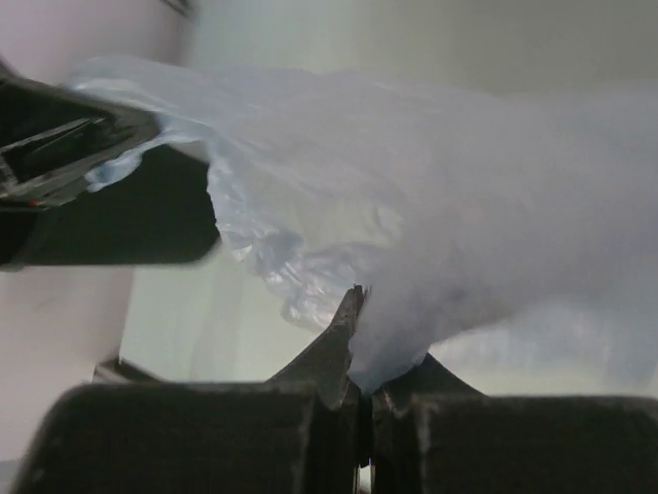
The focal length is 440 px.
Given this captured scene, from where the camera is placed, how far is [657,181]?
0.378 m

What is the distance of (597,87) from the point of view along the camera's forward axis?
1.478ft

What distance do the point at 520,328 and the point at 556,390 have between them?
0.079 m

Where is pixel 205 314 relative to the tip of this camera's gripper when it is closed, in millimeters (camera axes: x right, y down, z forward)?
(-214, 94, 603)

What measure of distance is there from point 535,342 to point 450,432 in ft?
1.511

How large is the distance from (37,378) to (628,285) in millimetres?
920

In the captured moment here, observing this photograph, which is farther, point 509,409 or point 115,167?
point 115,167

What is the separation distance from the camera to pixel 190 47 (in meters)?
0.858

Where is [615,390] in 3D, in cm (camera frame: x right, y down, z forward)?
(28.2, 14.1, 40.8)

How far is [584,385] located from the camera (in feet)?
1.388

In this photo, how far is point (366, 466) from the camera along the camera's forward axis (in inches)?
2.38

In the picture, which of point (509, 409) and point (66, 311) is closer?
point (509, 409)

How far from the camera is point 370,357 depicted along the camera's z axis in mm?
88

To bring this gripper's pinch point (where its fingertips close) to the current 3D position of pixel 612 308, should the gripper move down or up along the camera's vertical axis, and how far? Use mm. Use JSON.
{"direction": "down", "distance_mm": 40}

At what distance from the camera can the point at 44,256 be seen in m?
0.556

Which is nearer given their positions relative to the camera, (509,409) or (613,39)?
(509,409)

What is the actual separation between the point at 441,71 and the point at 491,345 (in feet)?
1.137

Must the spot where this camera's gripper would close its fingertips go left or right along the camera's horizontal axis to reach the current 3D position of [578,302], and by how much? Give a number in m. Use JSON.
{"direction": "right", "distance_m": 0.218}

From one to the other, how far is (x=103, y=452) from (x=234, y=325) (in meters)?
0.700

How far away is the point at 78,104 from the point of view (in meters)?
0.274

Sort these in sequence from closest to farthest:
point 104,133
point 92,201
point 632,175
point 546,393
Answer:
point 104,133, point 632,175, point 546,393, point 92,201

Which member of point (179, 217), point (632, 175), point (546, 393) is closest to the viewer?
point (632, 175)

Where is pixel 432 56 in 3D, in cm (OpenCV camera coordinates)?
(13.6, -24.9, 56.8)

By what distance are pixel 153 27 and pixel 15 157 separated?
2.388 ft

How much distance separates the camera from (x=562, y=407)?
3.0 centimetres

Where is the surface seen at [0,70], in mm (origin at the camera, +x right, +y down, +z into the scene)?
(-183, -99, 265)

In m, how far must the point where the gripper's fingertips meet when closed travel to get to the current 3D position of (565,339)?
0.356
